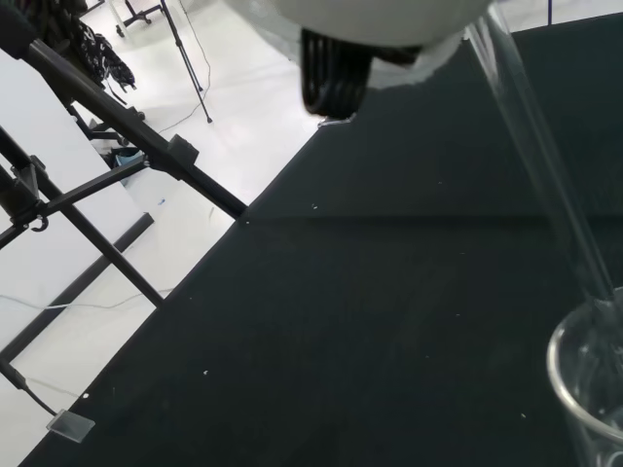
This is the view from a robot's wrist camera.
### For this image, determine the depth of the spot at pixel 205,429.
387 millimeters.

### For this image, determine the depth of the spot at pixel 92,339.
1967 millimeters.

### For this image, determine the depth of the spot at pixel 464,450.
303 millimeters.

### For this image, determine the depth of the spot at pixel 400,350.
373 millimeters.

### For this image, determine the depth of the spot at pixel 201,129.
3184 millimeters.

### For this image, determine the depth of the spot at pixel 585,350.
222 millimeters.

